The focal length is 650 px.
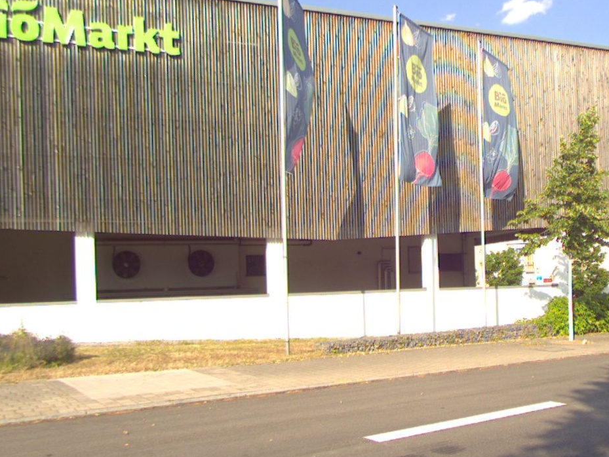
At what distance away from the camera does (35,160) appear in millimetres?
16279

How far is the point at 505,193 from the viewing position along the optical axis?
18.0m

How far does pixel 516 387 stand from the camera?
8.72 meters

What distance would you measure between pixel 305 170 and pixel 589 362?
9124 millimetres

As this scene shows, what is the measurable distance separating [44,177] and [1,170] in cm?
87

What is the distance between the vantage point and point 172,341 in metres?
16.3

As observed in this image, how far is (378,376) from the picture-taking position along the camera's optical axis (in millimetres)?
9959

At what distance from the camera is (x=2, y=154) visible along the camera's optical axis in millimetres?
16083

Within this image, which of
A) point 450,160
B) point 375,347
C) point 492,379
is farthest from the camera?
point 450,160

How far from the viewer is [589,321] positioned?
1742 centimetres

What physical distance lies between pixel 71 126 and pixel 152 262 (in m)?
6.53

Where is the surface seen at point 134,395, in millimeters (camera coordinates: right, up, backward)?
(-2164, -2081, -8640)

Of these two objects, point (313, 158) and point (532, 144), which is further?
point (532, 144)

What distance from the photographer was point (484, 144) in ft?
56.8

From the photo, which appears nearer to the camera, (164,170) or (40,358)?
(40,358)

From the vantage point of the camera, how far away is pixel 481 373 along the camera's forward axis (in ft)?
33.8

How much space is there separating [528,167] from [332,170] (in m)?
6.24

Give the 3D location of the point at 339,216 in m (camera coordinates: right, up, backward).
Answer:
(1.00, 0.30, -17.80)

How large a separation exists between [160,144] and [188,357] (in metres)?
6.13

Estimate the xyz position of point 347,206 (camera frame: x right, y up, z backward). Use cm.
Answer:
(121, 56, -1789)

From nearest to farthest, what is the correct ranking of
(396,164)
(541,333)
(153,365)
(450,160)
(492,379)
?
(492,379) → (153,365) → (396,164) → (541,333) → (450,160)

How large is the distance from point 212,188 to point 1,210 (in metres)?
4.67

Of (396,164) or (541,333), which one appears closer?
(396,164)
